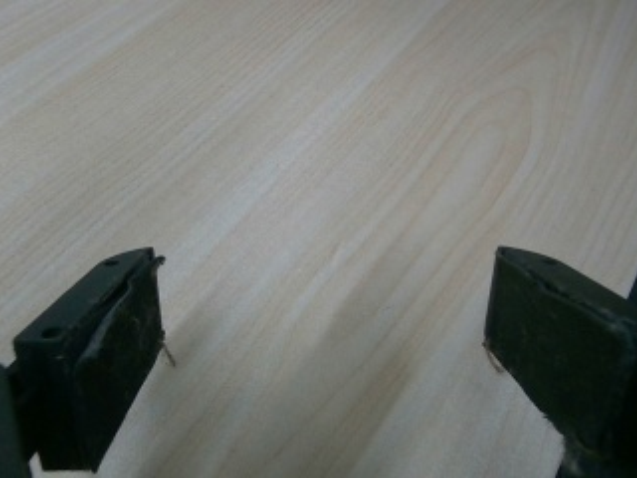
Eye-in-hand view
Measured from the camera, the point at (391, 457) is 4.3in away.
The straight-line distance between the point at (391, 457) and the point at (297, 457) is 0.9in.
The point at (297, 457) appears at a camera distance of 4.2in.
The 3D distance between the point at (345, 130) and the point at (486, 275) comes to 2.6in.
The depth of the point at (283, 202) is 5.4in.
